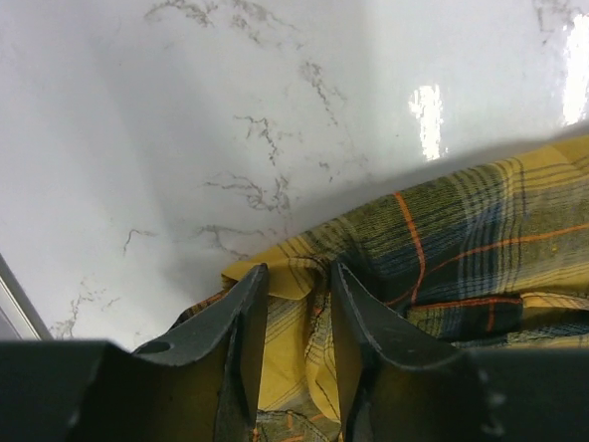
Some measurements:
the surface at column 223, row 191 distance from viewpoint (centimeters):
15.5
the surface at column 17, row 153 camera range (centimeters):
14.1
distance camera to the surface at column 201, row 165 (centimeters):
15.0
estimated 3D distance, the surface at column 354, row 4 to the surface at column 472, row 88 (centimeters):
5.5
